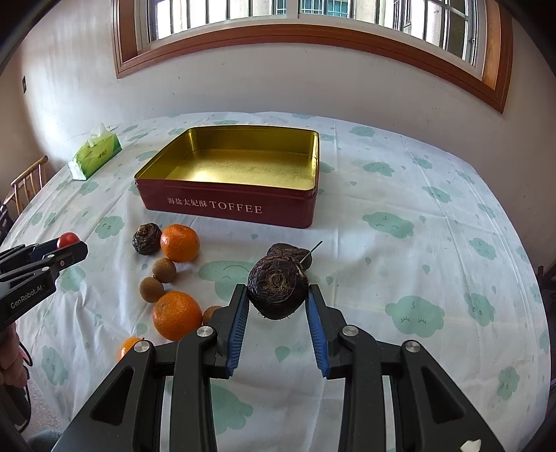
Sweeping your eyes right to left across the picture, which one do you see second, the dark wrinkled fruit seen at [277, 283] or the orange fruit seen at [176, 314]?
the orange fruit
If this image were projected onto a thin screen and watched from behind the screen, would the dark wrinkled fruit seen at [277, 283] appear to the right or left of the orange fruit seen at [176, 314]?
left
